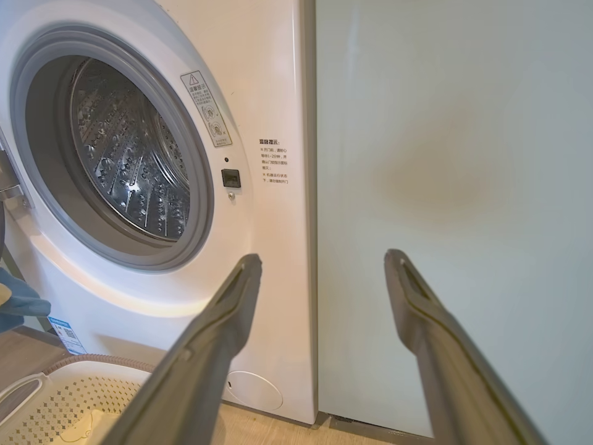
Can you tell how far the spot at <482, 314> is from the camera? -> Approximately 12.9 inches
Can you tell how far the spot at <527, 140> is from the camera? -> Approximately 9.4 inches
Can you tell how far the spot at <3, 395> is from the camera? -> Approximately 18.4 inches
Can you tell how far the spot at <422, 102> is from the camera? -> Approximately 9.9 inches
